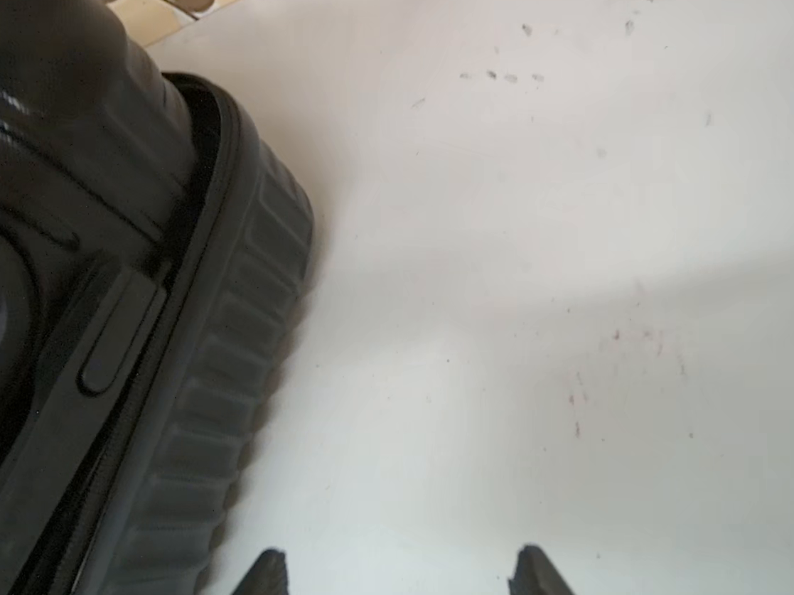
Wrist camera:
Q: To point the jaws dead-on at the suitcase near (8, 226), how much should they move horizontally and vertically in the tool frame? Give it in cm.
A: 13.2 to the left, then 3.8 up
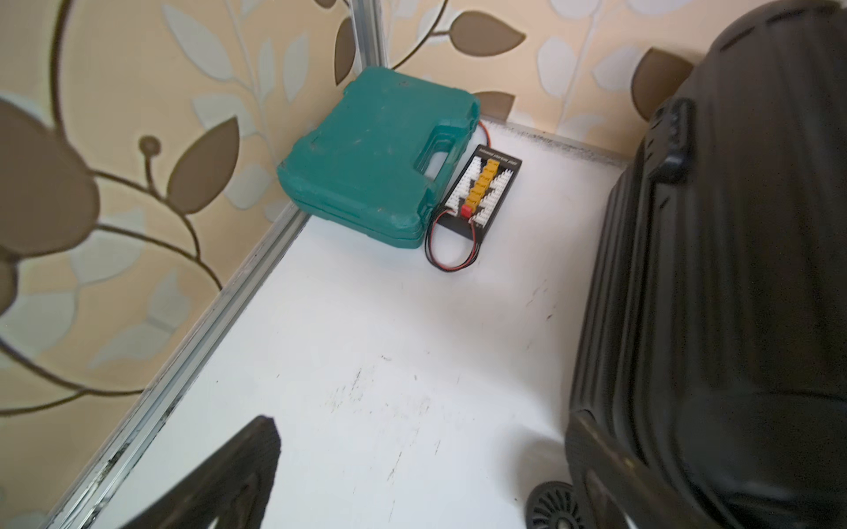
Q: To point the jaws dead-on at the small black-framed connector board near (483, 184), how much should they move horizontally and vertically in the tool frame? Give it in cm.
A: 7.9 to the right, then 0.1 up
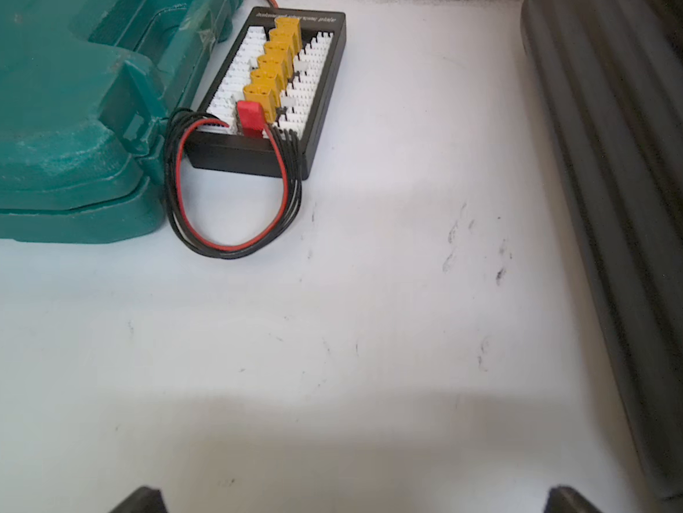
Q: To point the jaws dead-on at the small black-framed connector board near (220, 148), how much should they move horizontally and vertically in the tool frame? Give it in cm.
A: 7.0 to the left, then 5.6 up
